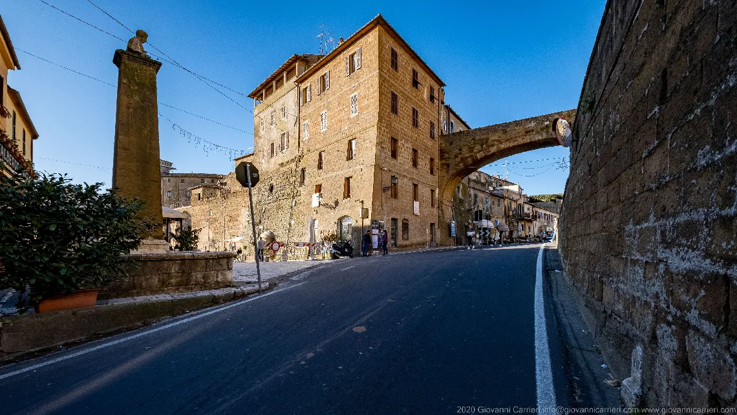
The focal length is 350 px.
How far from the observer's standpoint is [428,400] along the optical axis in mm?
2465

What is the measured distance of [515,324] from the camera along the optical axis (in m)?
4.09

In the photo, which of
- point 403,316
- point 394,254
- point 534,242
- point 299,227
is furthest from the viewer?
point 534,242

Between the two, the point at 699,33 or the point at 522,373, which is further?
the point at 522,373

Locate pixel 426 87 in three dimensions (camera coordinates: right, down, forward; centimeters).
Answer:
(469, -972, 2798)

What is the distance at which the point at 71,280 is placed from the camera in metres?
4.18

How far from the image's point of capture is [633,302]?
2.65 metres

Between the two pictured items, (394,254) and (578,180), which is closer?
(578,180)

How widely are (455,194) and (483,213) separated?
29.6ft

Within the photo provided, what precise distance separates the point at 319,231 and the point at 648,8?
22956 mm

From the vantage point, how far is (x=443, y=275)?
7.52 meters

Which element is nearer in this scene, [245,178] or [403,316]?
[403,316]

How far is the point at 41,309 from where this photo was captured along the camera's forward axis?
13.3 feet

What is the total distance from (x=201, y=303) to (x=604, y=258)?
5.68 metres

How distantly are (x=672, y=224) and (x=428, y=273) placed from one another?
20.0ft

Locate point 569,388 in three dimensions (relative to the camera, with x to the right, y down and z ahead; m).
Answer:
(1.52, 1.37, 2.61)

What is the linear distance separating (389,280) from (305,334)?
3414 mm

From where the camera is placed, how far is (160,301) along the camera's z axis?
5.07m

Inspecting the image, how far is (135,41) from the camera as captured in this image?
7.11 m

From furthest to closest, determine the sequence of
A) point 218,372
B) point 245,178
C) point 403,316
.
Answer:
point 245,178 → point 403,316 → point 218,372

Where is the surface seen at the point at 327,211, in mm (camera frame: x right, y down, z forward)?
(-2893, 251, 24328)

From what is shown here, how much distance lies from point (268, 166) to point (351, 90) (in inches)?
495

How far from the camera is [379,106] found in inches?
858
